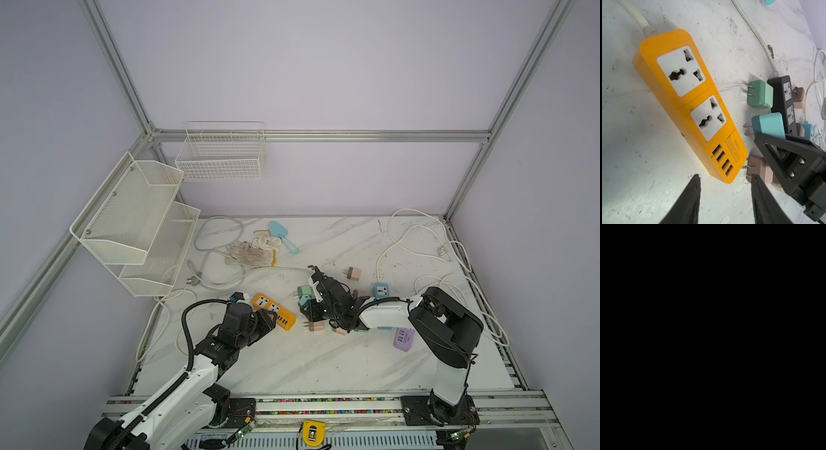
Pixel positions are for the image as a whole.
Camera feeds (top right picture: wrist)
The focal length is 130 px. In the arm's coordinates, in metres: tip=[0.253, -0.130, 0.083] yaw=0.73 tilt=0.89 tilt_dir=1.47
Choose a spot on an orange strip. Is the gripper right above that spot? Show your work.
Orange strip: at (687, 101)
Where the gripper would land: (685, 161)
Gap right in the image ≈ -0.015 m
Gap up in the image ≈ 0.060 m
Image right, in the arm's axes = (cos(yaw), sin(yaw)) = (cos(0.73), sin(0.73)) = (0.745, 0.667)
Image up, in the arm's axes = (-sin(yaw), cos(yaw)) = (-0.667, 0.745)
Move = gap right × image right + gap up × image up = -0.015 × (0.745, 0.667) + 0.060 × (-0.667, 0.745) = (-0.051, 0.035) m
Target = tip + move = (0.253, -0.130) + (-0.051, 0.035) = (0.202, -0.095) m
Distance to move = √((-0.051)² + 0.035²) = 0.062 m
Lined up (within 0.02 m)? 0.062 ≥ 0.02, so no
